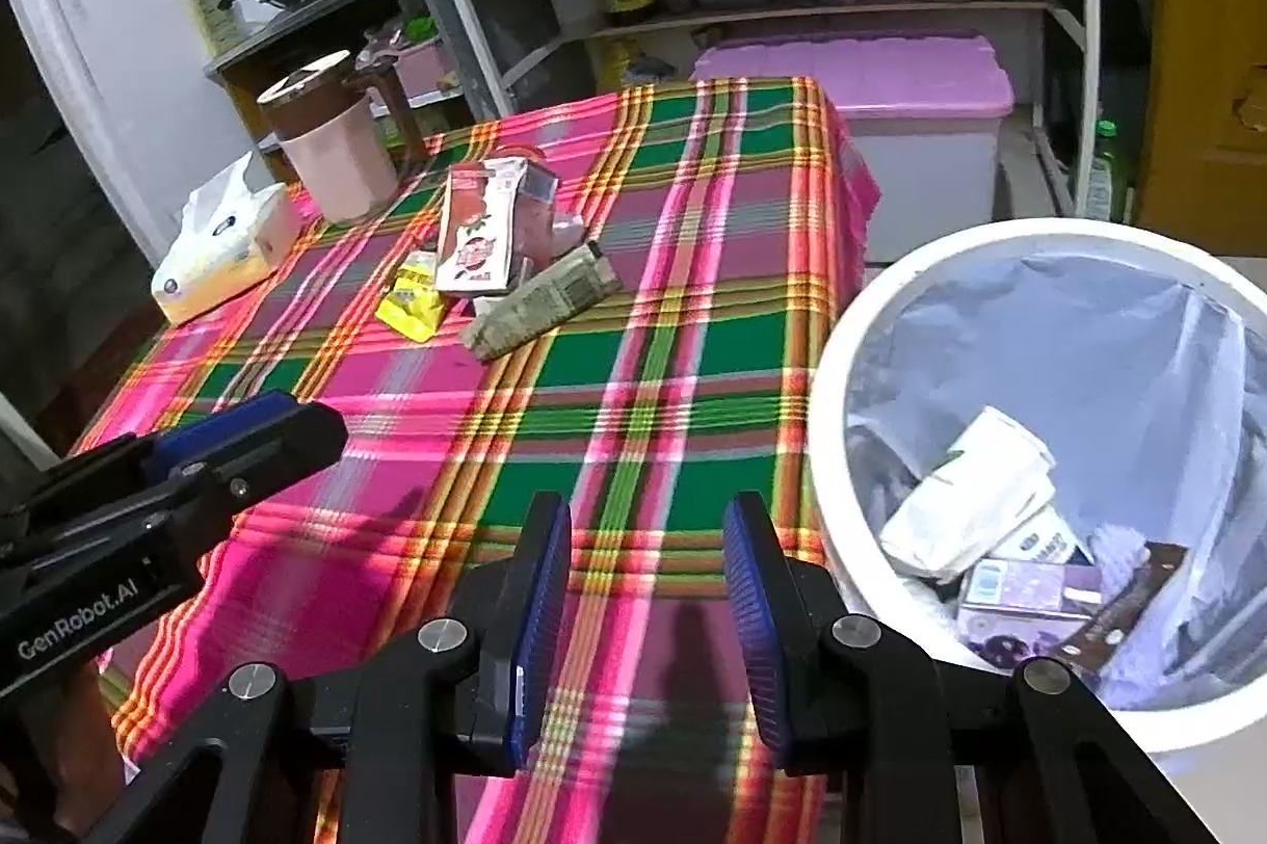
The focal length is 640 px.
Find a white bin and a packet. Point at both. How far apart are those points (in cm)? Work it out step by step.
White bin: at (865, 321), depth ≈ 24.6 cm
Packet: at (543, 300), depth ≈ 30.9 cm
Offset across the image ≈ 13.8 cm
Depth offset = 30.9 − 24.6 = 6.3 cm
Straight-line distance = √(offset across the image² + depth offset²) = √(13.8² + 6.3²) = 15.2 cm
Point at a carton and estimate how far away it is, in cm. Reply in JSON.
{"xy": [480, 238], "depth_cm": 32.1}
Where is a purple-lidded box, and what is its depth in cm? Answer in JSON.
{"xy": [875, 113], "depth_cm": 81.7}
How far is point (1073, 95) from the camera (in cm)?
92.1
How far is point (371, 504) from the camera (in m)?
0.262
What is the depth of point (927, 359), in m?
0.283
